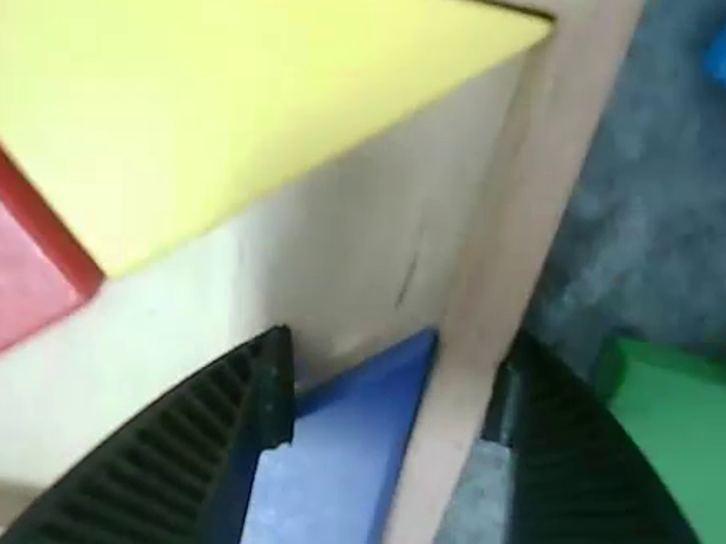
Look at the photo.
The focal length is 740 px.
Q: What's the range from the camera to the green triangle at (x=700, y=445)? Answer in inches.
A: About 4.6 in.
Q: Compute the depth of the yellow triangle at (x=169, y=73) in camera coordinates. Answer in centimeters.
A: About 9.5 cm.
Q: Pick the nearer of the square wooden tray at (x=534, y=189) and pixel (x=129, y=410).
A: The square wooden tray at (x=534, y=189).
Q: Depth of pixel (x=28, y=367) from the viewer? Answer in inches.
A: About 4.9 in.
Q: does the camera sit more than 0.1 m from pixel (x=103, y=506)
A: No.
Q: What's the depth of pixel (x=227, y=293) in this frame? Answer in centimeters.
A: About 11.7 cm.
